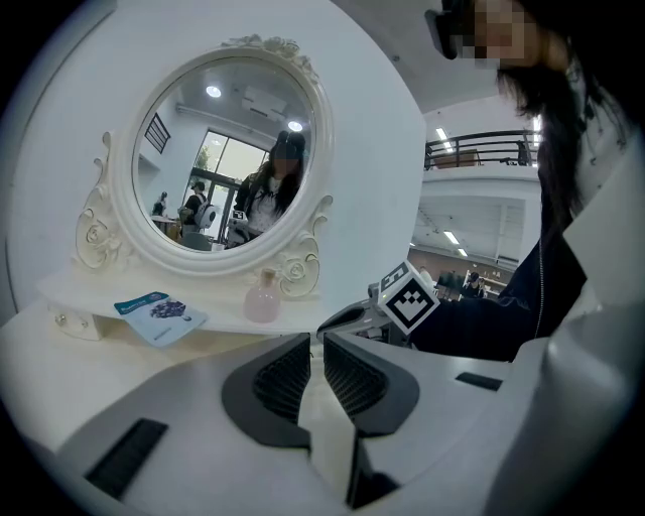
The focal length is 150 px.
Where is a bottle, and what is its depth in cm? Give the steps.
Position in the image: (263, 298)
Edge pixels: (246, 296), (279, 296)
Span in the image = 279 − 246 = 33 px
Real span ≈ 7.0 cm
Distance = focal length × real span ÷ span in the image = 150 × 7.0 ÷ 33 = 31.8 cm
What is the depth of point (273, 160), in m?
0.350
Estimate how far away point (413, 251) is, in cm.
483.0
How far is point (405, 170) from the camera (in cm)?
62.9
